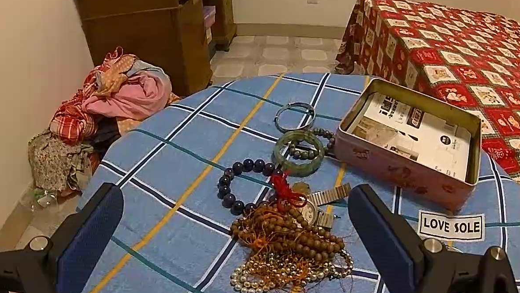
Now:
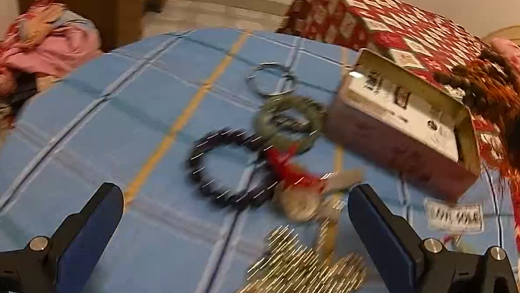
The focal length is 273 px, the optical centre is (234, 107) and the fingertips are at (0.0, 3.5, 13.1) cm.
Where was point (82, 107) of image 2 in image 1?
[148, 149]
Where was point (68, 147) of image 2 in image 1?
[136, 177]
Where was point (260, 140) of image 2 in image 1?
[273, 167]
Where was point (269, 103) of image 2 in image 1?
[285, 137]
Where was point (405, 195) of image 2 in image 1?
[397, 209]
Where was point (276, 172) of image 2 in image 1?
[277, 192]
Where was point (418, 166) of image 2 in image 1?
[412, 181]
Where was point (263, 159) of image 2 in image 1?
[272, 181]
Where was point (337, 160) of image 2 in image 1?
[338, 178]
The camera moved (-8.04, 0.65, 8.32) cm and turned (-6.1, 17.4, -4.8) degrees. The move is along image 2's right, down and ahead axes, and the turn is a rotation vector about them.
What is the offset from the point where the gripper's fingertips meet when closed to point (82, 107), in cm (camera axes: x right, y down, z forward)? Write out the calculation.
Same point in image 1: (148, 149)
Lens distortion: too large to triangulate
Depth by eye ≈ 23.0 cm
Right of the camera ≈ -14.4 cm
Down from the camera ≈ 0.0 cm
From the fingertips = (right, down, depth) - fingertips = (-14.4, 0.0, 23.0) - (0.0, 3.5, 13.1) = (-14.4, -3.5, 9.9) cm
Would the fingertips close on that exact spot? no
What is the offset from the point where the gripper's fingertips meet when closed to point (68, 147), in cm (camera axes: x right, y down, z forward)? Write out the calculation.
Same point in image 1: (136, 177)
Lens distortion: too large to triangulate
Depth by eye ≈ 19.4 cm
Right of the camera ≈ -13.8 cm
Down from the camera ≈ 3.3 cm
From the fingertips = (right, down, depth) - fingertips = (-13.8, 3.3, 19.4) - (0.0, 3.5, 13.1) = (-13.8, -0.2, 6.3) cm
Would the fingertips close on that exact spot? no
